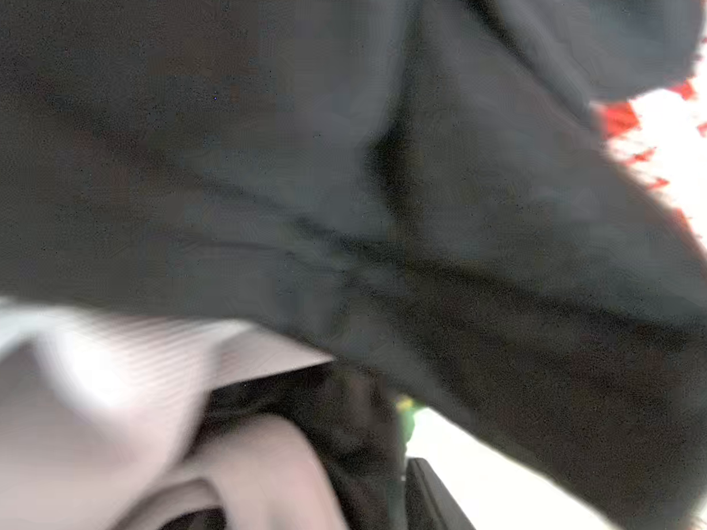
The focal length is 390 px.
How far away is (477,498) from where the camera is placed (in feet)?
0.737

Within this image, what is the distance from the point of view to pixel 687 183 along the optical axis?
219 millimetres

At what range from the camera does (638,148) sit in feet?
0.767

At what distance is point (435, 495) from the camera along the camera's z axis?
7.4cm

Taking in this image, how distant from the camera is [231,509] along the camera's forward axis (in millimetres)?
74

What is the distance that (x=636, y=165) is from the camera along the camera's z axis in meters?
0.238

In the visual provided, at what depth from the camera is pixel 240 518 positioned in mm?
75

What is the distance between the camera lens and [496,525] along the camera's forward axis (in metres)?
0.225

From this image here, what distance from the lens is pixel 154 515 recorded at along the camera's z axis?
0.235 ft
